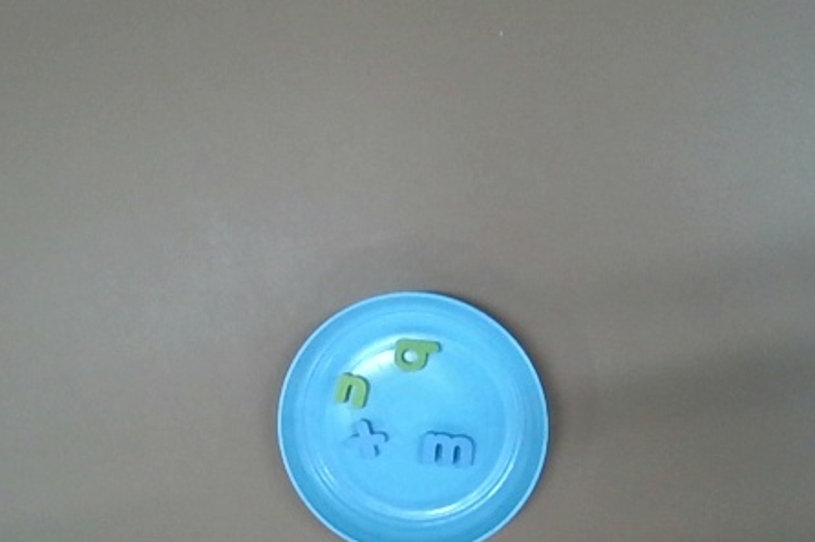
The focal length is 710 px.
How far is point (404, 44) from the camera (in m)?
0.52
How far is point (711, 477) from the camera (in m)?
0.53
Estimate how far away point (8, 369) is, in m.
0.57
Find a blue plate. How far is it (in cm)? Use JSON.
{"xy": [413, 418], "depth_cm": 54.2}
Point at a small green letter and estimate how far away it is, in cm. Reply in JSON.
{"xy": [413, 351], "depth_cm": 53.7}
